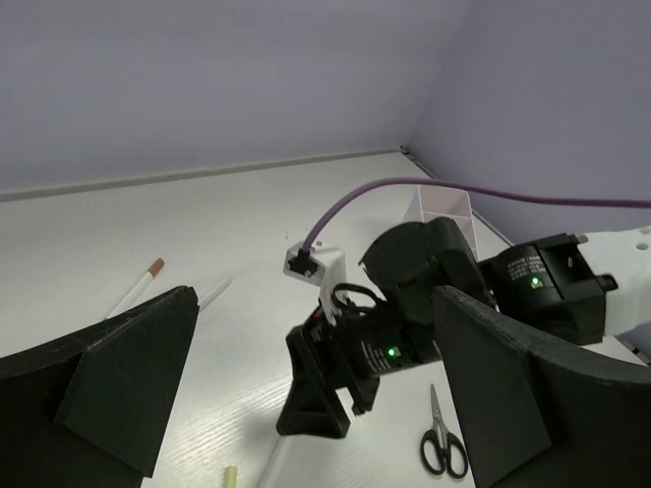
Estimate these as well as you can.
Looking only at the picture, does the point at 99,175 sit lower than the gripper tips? no
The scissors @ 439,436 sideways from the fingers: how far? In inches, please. right by 5.6 inches
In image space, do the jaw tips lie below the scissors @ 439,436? no
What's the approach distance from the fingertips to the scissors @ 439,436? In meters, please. approximately 0.045 meters
